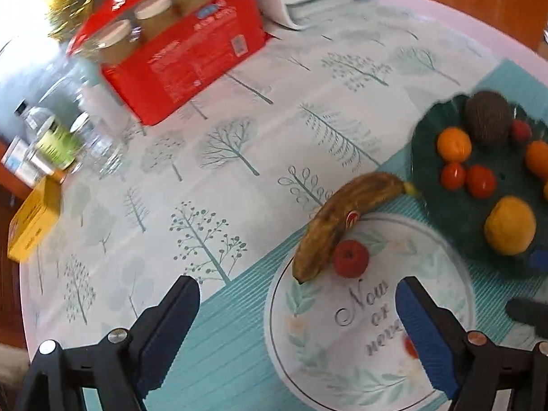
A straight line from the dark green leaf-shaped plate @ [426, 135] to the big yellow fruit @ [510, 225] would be 14.1cm long.
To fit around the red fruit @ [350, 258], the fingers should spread 3.3cm.
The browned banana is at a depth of 25.2cm.
